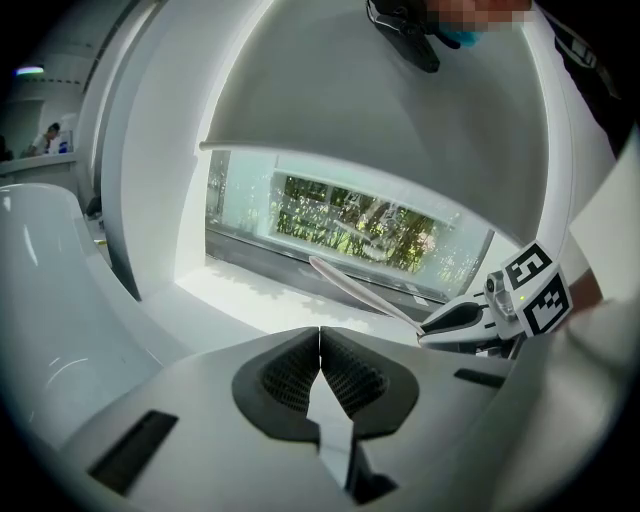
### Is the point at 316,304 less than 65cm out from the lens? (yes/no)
Yes

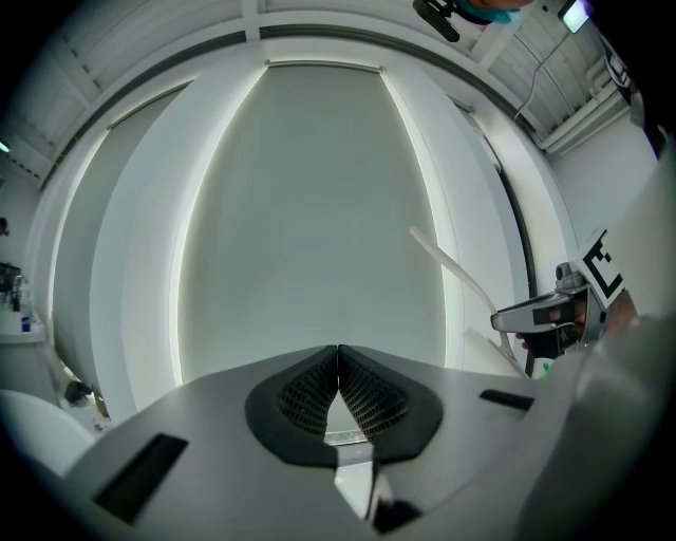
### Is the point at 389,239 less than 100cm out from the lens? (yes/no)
Yes

